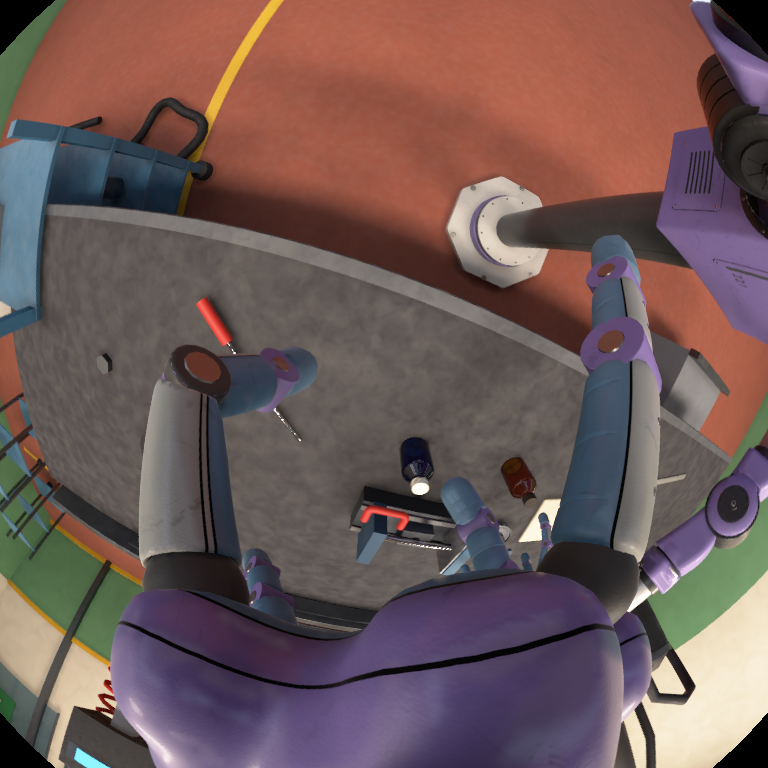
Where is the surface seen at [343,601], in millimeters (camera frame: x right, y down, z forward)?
(-162, 869, 995)

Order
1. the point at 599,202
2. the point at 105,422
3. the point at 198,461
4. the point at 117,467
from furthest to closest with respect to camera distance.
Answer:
1. the point at 117,467
2. the point at 105,422
3. the point at 599,202
4. the point at 198,461

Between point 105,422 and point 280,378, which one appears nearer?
point 280,378

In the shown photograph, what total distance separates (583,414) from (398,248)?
1.375 meters

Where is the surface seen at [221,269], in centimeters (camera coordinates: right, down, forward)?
(-30.7, -21.6, 49.2)

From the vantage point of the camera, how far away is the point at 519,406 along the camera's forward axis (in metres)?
0.619

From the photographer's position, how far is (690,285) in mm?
1273

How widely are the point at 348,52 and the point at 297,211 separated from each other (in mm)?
921

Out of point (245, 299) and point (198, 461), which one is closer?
point (198, 461)

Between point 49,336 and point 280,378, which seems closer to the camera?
point 280,378

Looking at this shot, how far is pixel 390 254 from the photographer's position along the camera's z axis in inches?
51.27

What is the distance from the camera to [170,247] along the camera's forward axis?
464 mm

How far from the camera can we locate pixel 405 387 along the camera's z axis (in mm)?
598

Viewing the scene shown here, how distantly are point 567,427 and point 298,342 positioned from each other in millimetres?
644

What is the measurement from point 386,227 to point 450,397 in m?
0.981

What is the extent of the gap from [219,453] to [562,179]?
5.739 ft

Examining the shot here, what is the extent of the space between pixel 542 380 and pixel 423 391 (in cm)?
26.3

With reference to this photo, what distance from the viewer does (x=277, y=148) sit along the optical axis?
1.063m

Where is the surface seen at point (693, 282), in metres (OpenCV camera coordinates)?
(2.185, -0.716, 1.261)

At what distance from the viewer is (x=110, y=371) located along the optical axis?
573 mm

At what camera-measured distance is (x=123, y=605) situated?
8.087 feet

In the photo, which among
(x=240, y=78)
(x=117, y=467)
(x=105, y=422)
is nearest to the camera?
(x=105, y=422)

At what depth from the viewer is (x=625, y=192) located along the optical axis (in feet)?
3.565
